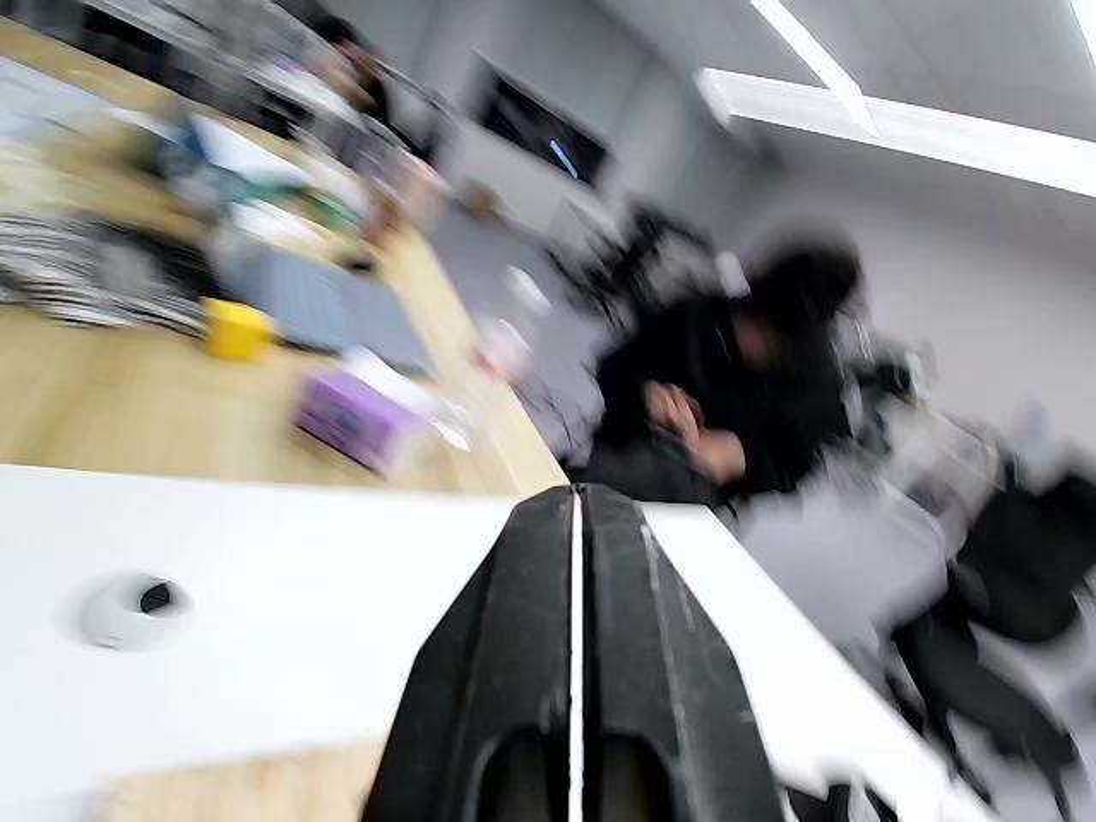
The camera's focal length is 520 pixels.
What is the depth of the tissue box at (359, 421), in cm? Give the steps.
Real size ≈ 7.5 cm
Endpoints: (342, 451), (378, 391)
Apparent size = sqrt((378 - 342)^2 + (451 - 391)^2) = 70 px
Depth = focal length * real size / apparent size = 520 * 7.5 / 70 = 55.7 cm
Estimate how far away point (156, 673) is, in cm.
30.2
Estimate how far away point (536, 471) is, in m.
0.737
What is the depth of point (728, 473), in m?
1.070
